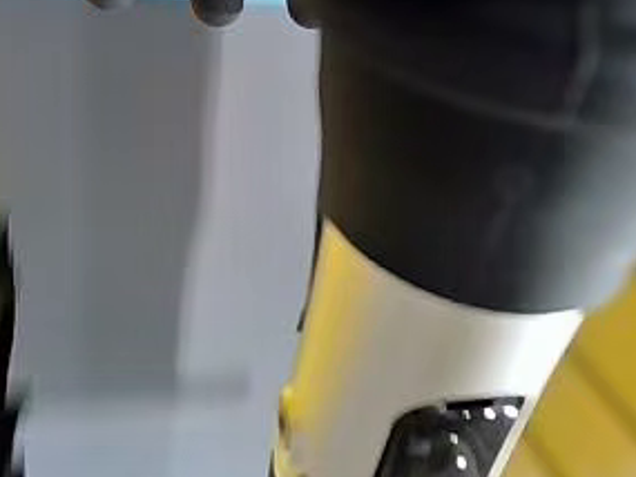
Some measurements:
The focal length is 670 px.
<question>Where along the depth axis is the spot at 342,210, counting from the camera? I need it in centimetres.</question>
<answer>Roughly 8 centimetres</answer>
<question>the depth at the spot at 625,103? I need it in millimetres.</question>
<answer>Roughly 58 millimetres</answer>
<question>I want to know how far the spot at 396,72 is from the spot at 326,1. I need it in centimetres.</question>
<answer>Roughly 1 centimetre</answer>
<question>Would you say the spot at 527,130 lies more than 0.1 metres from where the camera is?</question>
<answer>Nope</answer>
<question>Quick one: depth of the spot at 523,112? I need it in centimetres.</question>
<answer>Roughly 6 centimetres</answer>
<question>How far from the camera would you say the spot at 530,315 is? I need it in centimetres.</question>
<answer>Roughly 8 centimetres</answer>
